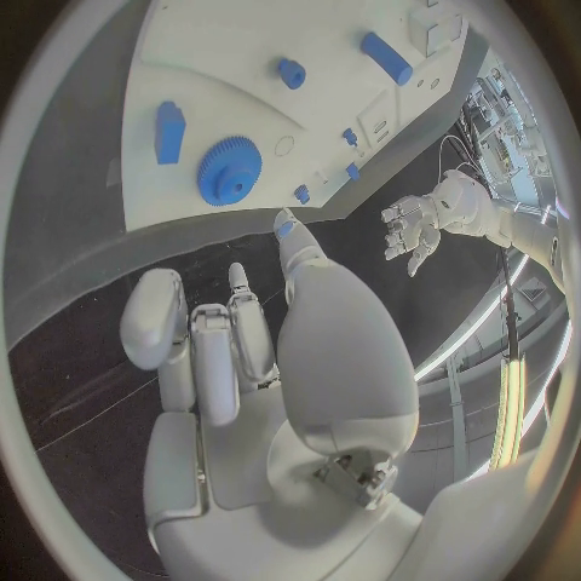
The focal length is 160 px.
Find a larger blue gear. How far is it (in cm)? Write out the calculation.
Location: (230, 168)
Edges: (229, 138), (229, 203)
Apparent span = 203 - 138 = 65 px
Actual span ≈ 4.8 cm
Distance = focal length * actual span / apparent span = 160 * 4.8 / 65 = 11.8 cm
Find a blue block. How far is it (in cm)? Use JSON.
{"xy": [166, 132], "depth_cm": 5.3}
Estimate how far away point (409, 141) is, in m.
0.286
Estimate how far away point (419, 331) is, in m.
0.972
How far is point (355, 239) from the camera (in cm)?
98.5
